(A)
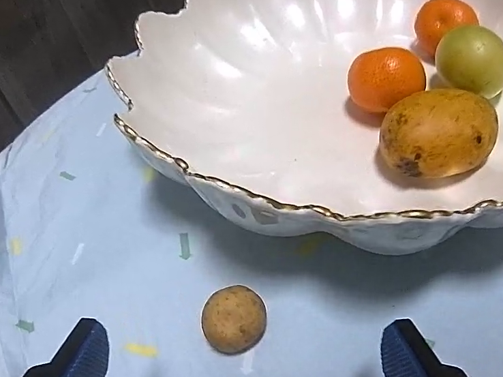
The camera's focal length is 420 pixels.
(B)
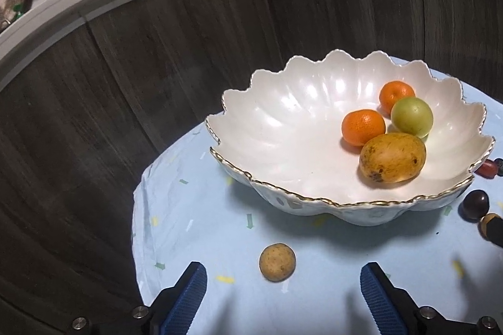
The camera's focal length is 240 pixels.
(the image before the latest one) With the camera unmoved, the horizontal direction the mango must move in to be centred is left.
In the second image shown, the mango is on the right.
